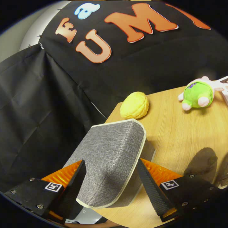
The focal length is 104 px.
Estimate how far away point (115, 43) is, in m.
0.495
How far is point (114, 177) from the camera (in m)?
0.175
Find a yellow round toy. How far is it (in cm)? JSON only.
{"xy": [134, 105], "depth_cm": 48.8}
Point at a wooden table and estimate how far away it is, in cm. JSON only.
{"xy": [178, 133], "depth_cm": 31.7}
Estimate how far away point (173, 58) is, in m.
0.414
